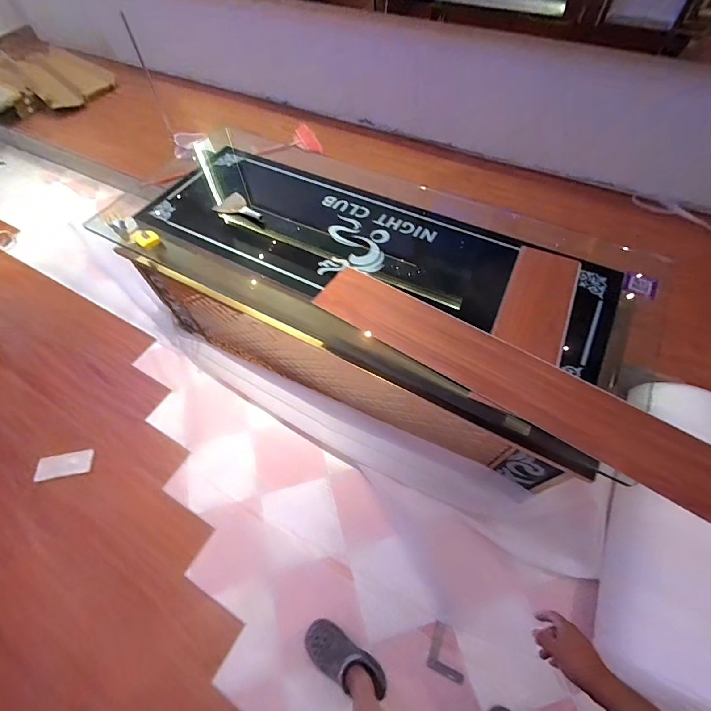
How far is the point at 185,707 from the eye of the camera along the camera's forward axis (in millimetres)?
1110

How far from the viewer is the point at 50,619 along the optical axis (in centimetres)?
122.1

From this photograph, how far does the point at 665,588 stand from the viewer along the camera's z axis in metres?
1.113

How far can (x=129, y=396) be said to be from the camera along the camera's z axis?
1.657 m

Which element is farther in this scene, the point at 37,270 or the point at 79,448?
the point at 37,270

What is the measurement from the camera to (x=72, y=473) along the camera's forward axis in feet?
4.891

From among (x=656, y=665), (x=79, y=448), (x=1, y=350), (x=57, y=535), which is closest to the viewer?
(x=656, y=665)

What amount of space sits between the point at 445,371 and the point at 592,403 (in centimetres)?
34.9

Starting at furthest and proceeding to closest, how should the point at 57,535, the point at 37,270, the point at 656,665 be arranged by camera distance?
the point at 37,270 > the point at 57,535 > the point at 656,665

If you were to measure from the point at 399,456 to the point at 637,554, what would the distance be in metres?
0.811

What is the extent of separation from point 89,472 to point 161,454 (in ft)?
0.943

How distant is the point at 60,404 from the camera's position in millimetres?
1642

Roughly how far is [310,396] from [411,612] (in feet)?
2.780

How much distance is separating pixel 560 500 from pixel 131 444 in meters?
1.711

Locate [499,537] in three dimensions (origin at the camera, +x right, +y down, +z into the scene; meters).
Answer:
(0.508, 0.643, 1.245)

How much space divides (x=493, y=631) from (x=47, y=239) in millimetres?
2947

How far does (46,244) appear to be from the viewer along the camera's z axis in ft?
6.858

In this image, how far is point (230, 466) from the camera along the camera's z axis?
151.7cm

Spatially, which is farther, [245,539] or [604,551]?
[245,539]

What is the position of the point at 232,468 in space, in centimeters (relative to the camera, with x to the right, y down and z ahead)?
(-52.8, 48.5, 151.4)

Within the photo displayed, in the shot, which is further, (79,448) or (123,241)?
(79,448)

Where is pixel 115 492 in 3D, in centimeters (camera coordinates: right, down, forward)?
(-98.8, 56.2, 145.1)

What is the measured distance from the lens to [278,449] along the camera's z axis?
60.70 inches
